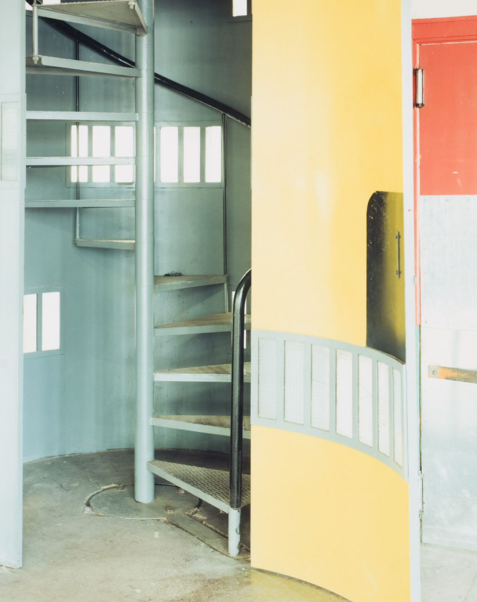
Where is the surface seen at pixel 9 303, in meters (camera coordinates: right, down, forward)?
(-1.08, 0.01, 3.52)

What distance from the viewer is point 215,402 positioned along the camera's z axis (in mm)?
5208

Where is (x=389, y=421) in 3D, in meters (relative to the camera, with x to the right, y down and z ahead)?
(0.60, 0.48, 2.95)

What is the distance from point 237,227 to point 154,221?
57 cm

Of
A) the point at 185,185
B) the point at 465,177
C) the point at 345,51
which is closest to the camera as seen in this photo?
the point at 345,51

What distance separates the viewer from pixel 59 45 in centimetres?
495

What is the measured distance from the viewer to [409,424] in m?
2.76

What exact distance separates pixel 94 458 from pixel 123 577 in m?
1.77

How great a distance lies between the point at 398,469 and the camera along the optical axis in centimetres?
287

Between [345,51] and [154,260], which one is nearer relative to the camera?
[345,51]

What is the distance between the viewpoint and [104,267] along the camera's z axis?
17.2ft

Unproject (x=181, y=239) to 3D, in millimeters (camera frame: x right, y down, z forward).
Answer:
(-394, -429, 5134)

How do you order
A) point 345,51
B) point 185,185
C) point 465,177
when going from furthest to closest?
point 185,185 → point 465,177 → point 345,51

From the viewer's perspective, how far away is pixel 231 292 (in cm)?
509

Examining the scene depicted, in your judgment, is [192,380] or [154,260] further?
[154,260]

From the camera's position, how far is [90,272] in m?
5.22

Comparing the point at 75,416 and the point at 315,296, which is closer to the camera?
the point at 315,296

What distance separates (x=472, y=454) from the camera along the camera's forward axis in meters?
3.69

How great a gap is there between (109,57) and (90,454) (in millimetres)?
2693

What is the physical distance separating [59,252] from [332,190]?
2541mm

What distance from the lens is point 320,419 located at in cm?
332

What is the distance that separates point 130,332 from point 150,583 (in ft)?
7.20

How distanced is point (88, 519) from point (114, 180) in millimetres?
2284
